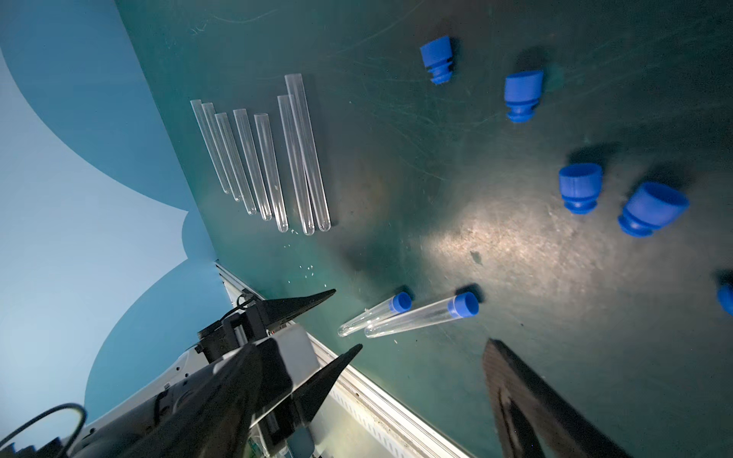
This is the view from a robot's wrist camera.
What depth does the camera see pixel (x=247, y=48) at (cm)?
28.0cm
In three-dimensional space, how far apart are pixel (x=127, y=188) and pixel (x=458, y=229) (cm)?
77.5cm
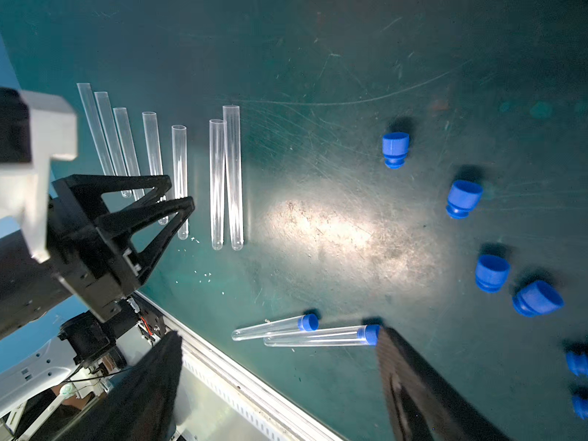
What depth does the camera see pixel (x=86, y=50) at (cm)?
30.6cm
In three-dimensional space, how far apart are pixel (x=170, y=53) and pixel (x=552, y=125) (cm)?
30.3cm
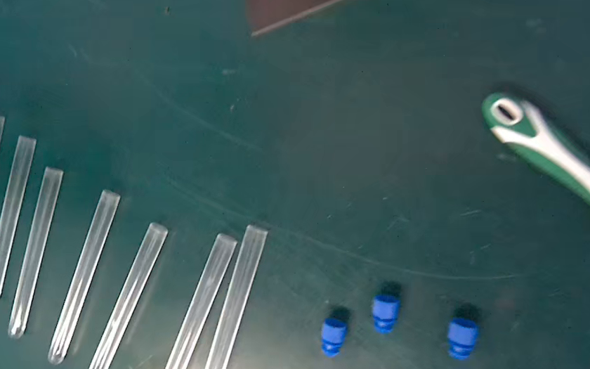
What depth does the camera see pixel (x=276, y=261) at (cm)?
34.1cm
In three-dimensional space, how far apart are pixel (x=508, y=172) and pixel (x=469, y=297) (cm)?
7.4cm
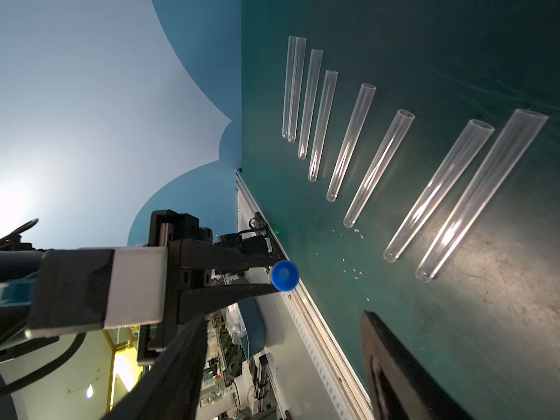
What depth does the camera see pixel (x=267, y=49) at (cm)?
44.0cm
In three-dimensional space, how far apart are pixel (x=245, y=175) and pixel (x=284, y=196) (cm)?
26.0cm
